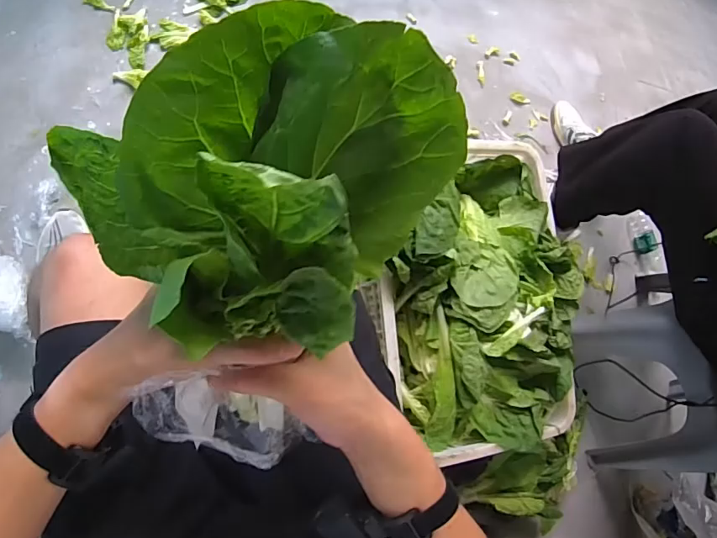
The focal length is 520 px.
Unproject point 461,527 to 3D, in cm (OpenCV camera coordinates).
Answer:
(8.7, 19.6, 35.8)

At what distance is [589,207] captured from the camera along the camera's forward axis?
1.074 m

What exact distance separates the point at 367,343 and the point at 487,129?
919 mm

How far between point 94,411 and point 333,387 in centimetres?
15.3

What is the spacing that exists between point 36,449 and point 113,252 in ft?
0.457

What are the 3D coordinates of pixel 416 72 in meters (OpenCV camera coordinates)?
(0.028, -0.085, 0.215)

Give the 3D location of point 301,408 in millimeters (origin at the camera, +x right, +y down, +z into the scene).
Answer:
(-34, 87, 315)

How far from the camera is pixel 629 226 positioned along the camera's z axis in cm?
136.2

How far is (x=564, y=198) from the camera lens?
1118mm

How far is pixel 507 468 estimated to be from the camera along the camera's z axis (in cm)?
98.3

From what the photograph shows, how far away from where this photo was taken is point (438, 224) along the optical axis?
738 mm

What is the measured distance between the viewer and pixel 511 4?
138.3cm

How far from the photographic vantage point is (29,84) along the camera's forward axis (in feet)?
3.029

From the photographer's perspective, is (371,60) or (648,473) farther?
(648,473)

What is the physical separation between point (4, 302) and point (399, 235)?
0.797m

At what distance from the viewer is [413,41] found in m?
0.204

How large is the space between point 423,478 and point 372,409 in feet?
0.227

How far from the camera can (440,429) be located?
798 mm

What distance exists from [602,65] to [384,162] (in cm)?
156.2
